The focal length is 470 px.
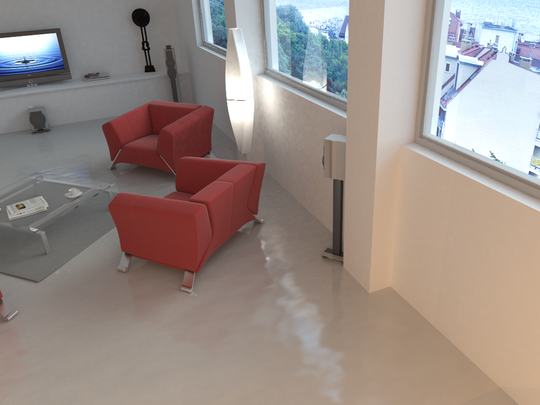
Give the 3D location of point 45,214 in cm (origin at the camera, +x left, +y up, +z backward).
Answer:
(219, -12, -457)

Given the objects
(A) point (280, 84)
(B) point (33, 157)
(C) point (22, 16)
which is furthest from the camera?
(C) point (22, 16)

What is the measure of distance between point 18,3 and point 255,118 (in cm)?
518

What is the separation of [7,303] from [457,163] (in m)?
3.48

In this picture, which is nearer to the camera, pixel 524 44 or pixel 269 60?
pixel 524 44

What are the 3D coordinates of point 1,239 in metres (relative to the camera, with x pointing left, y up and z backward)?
(2.72, -0.38, -4.75)

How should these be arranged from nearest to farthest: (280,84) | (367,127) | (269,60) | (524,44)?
(524,44), (367,127), (280,84), (269,60)

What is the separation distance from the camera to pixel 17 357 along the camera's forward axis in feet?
10.7

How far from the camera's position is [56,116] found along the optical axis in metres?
8.32

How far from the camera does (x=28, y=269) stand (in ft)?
13.9

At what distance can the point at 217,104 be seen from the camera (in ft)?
24.5

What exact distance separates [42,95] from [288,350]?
22.9 feet

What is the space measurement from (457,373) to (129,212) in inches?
106

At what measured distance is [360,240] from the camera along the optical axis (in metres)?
3.64

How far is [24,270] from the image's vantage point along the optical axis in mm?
4220

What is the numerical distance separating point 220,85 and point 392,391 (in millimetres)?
5377

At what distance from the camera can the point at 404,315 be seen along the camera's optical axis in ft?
11.3

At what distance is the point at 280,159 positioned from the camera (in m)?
5.42

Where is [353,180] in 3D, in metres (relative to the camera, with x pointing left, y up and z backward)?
(-0.63, 0.17, -3.54)

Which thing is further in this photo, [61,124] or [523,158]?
[61,124]

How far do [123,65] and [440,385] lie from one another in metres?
8.13

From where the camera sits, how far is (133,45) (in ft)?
29.2
